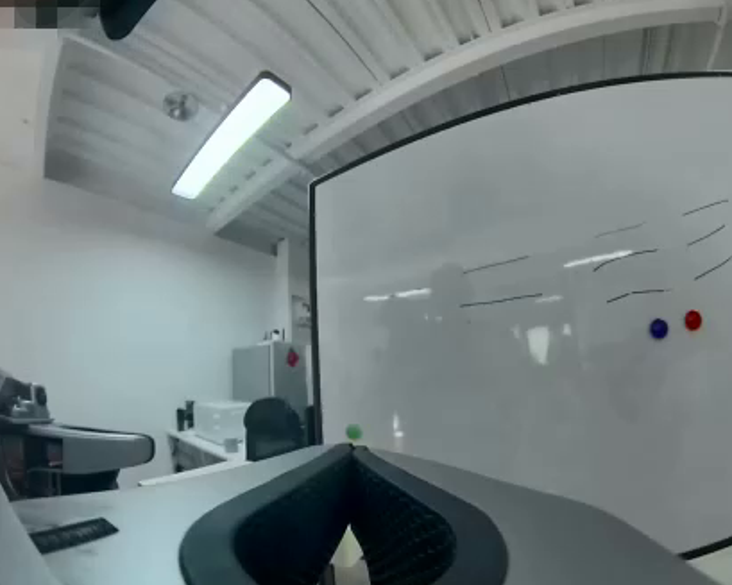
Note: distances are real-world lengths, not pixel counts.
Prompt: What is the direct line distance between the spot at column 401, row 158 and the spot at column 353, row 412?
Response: 578 mm

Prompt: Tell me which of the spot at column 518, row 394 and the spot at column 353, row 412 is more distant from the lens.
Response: The spot at column 353, row 412

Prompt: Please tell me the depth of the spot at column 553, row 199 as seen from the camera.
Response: 422 mm

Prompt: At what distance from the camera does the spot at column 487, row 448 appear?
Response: 385 mm

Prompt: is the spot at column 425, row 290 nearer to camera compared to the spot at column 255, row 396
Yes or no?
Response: Yes

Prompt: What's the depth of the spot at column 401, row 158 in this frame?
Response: 603 mm

